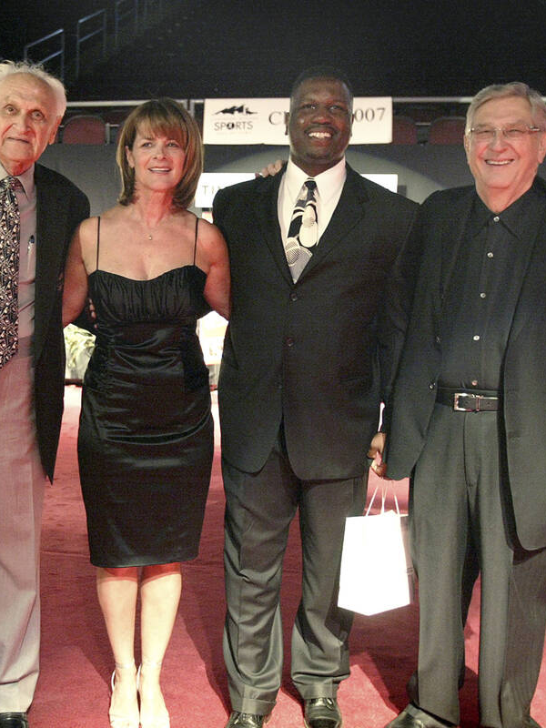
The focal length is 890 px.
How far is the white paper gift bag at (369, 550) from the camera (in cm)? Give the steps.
Opposite edges: (375, 488), (375, 614)
True size ≈ 33.8 cm
Size in the image = 614 − 488 = 126 px
Distance = focal length × true size ÷ size in the image = 890 × 33.8 ÷ 126 = 238.7 cm
